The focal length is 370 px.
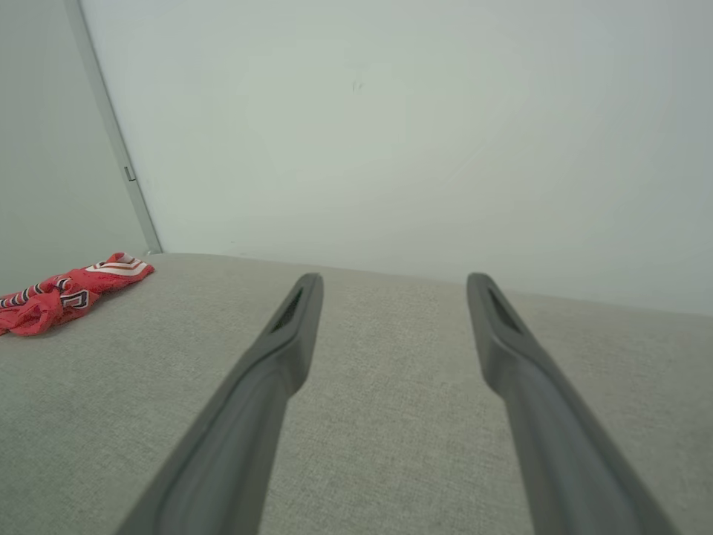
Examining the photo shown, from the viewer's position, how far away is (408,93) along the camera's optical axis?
577mm

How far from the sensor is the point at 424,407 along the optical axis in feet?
0.889

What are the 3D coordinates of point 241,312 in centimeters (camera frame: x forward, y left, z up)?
(43.0, 13.2, -5.1)

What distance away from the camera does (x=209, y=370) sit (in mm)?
339

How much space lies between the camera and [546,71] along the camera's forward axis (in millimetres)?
477

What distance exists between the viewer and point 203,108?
2.561 ft

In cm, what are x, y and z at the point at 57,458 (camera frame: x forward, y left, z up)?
(27.4, 21.8, -13.9)

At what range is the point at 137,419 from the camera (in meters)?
0.296

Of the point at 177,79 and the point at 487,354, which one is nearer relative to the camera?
the point at 487,354

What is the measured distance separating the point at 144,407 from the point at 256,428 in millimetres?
292

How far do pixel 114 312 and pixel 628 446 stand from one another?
1.760ft

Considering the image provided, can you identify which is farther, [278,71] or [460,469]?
[278,71]

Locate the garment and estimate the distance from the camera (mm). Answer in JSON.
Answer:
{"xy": [50, 296], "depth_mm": 440}

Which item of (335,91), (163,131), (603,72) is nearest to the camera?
(603,72)

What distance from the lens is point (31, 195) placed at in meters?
0.787

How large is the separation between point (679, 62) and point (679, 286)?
0.317 meters

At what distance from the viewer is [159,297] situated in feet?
1.604

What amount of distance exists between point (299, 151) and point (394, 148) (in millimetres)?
199
